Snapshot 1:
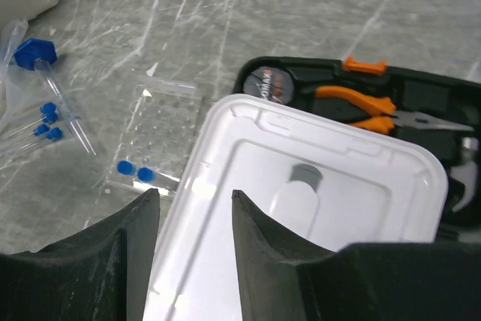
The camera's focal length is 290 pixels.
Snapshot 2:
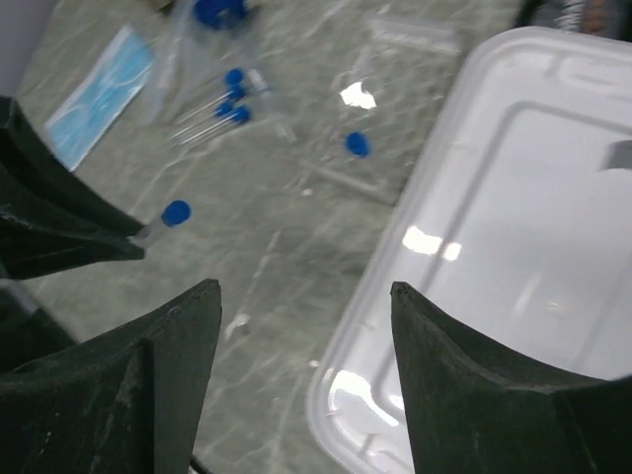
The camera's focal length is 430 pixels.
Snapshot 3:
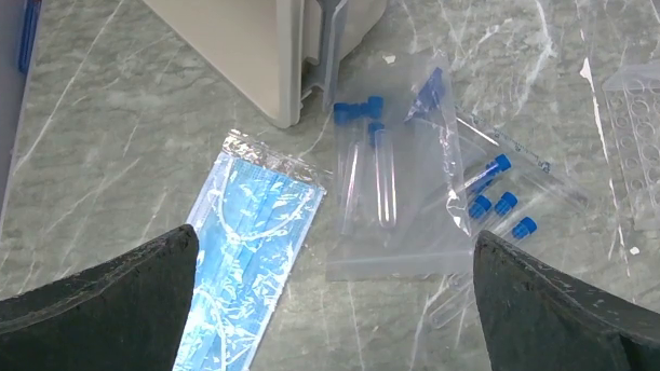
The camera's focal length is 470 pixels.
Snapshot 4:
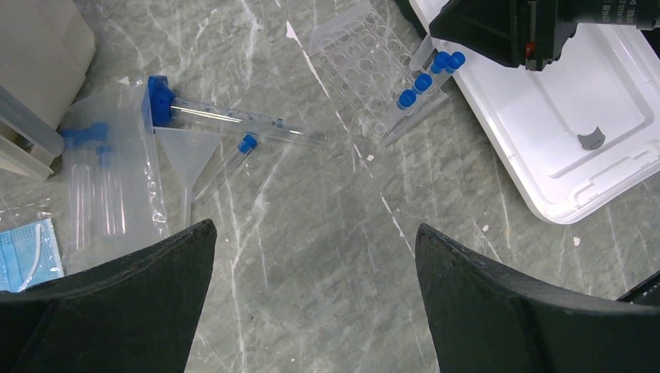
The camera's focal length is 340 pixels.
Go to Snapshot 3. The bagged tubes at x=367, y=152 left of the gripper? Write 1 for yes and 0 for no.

0

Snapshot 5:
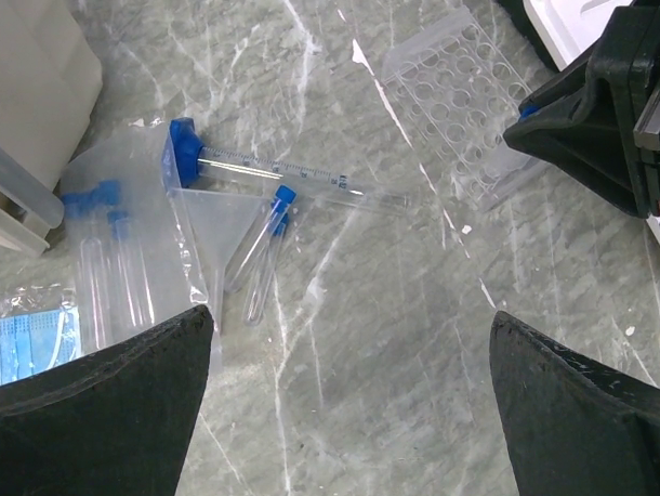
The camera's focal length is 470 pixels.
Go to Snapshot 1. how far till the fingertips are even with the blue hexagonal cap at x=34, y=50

26.4 cm

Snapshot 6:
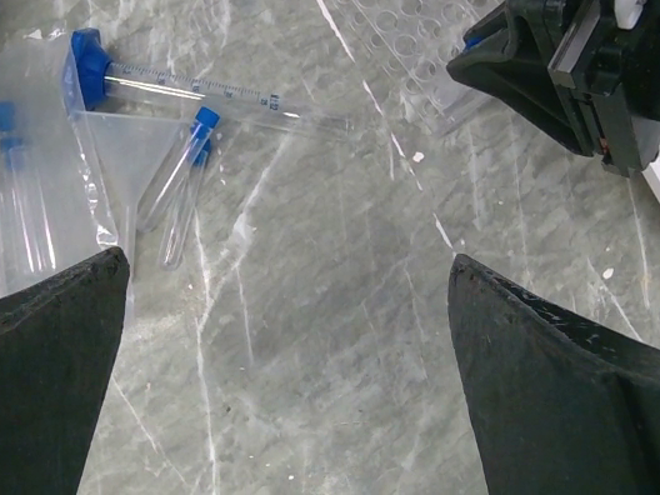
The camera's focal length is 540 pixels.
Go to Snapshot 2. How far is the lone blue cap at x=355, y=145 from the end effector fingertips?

13.6 cm

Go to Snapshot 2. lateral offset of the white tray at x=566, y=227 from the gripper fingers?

14.7 cm right

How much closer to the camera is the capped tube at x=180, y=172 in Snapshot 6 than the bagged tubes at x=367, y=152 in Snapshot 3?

5.8 cm

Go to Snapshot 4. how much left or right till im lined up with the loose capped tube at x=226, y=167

9.6 cm left

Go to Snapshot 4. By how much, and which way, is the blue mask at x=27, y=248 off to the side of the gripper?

26.1 cm left

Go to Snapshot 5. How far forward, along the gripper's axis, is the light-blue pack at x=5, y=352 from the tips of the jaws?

6.9 cm

